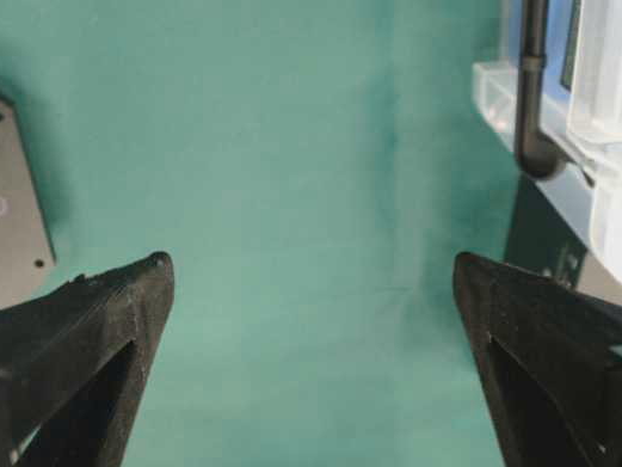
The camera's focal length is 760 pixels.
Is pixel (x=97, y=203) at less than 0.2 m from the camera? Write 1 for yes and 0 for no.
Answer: 0
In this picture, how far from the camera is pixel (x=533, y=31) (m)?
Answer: approx. 0.277 m
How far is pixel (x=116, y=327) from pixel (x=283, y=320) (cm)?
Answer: approx. 31.0 cm
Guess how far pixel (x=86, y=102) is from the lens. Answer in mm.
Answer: approx. 371 mm
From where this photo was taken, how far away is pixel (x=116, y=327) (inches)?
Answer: approx. 5.5 in
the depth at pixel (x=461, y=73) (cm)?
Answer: approx. 38.7 cm
